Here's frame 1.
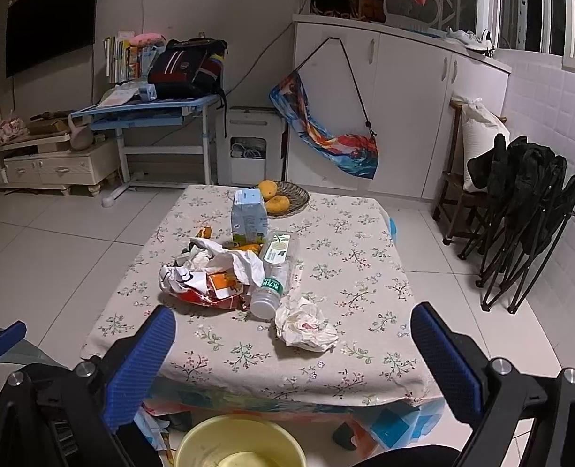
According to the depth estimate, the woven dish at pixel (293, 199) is 2 feet from the camera.
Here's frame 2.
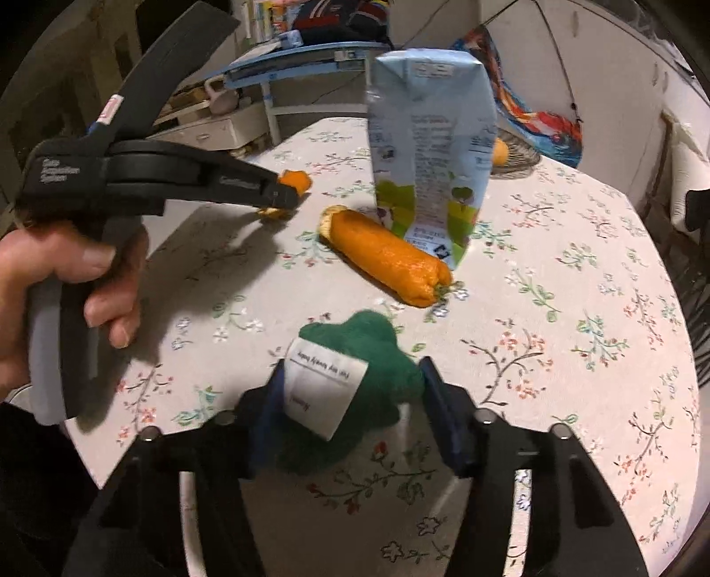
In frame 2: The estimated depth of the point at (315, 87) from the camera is 4 feet.
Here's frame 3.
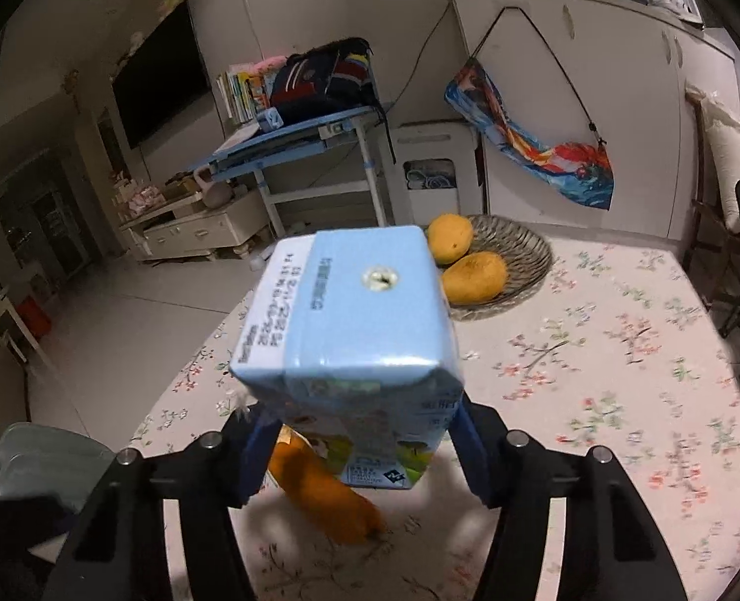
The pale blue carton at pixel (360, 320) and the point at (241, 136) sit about 4 feet from each other.
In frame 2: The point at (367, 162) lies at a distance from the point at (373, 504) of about 1 foot.
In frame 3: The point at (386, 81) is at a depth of 3 feet.
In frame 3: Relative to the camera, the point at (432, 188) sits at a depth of 4 feet.
